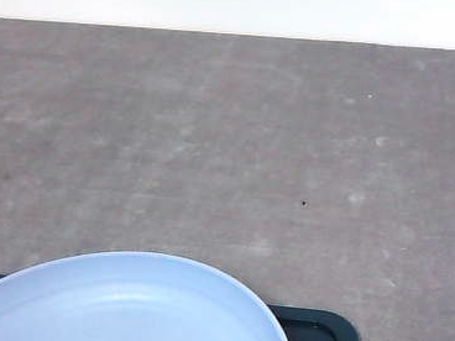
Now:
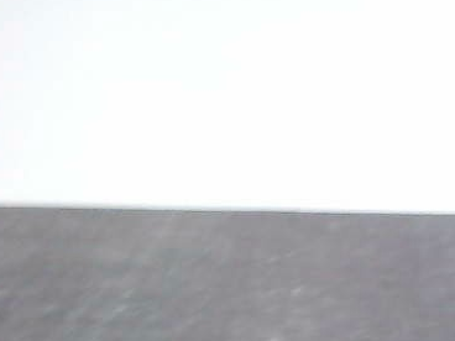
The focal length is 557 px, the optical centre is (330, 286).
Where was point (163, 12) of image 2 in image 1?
out of view
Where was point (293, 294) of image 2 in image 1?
[377, 144]
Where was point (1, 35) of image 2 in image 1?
out of view
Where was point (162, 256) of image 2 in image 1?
[223, 89]
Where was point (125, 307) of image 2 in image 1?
[185, 146]
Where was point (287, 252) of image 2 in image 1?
[368, 93]
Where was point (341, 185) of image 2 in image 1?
[435, 13]
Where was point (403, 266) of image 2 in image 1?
out of view
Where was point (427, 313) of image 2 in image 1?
out of view
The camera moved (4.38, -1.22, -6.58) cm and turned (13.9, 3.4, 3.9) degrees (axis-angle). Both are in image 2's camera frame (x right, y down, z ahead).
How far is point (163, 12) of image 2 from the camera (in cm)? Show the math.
Match in image 1: out of view, so can't triangulate
Estimated depth ≈ 60.0 cm
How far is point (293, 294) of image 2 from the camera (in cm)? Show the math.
Match in image 1: (377, 144)
Lens distortion: small
Corrected for the turn = (377, 144) rotated by (-13.9, -3.4, -3.9) degrees = (338, 281)
Shift in x = 338 − 293 = 45 px
Pixels from centre = 338 − 330 = 8 px
Depth = (focal length × move right − pixels from centre × move ahead) ÷ shift = (557 × 4.38 − 8 × (-6.58)) ÷ 45 = (2439.66 − (-52.64)) ÷ 45 = 2492.3 ÷ 45 = 55.4 cm
